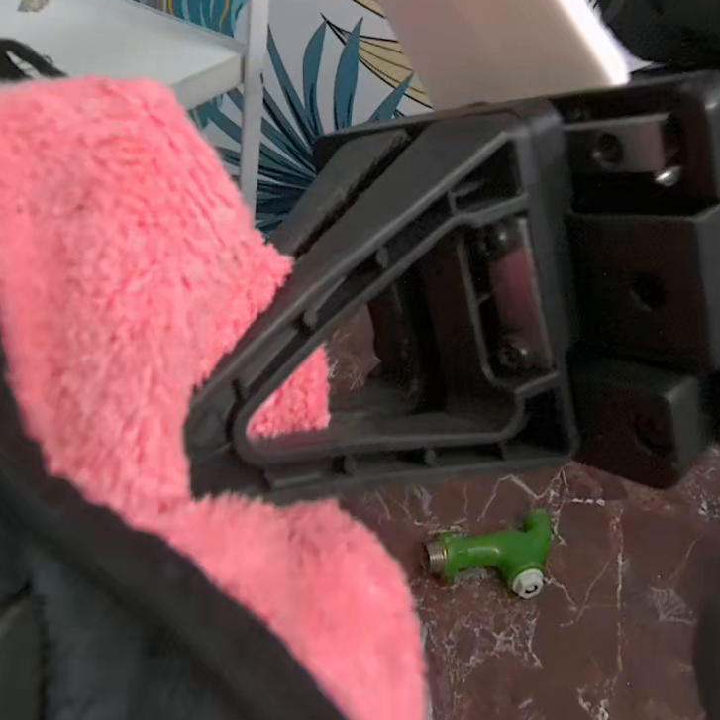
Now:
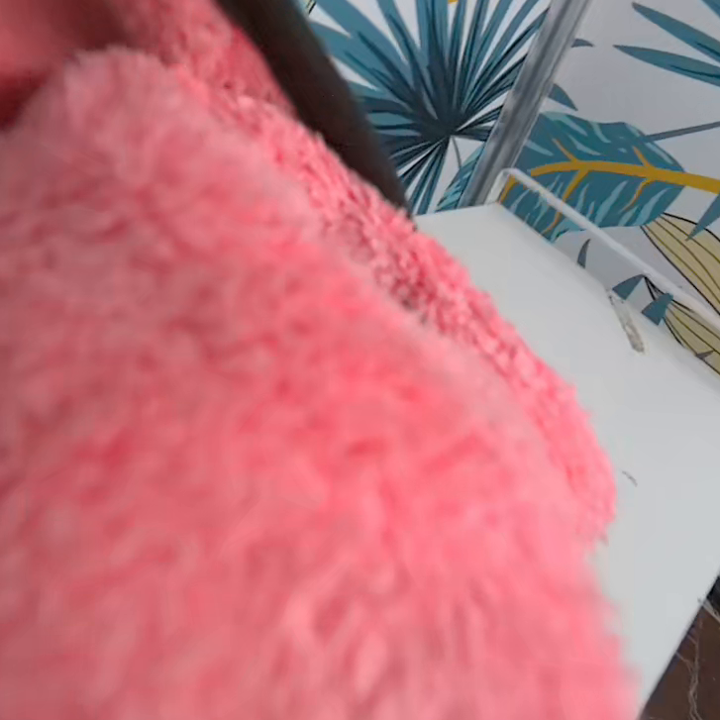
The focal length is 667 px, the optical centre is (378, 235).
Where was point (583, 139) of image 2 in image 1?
out of view
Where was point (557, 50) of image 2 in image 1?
out of view
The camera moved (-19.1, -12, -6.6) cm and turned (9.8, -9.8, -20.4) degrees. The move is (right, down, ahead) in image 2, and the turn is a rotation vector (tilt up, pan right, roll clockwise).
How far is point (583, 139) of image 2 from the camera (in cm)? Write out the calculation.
In image 1: out of view, so can't triangulate
Estimated depth ~ 81.0 cm
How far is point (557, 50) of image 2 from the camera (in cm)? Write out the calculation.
In image 1: out of view, so can't triangulate
Estimated depth ~ 80.2 cm
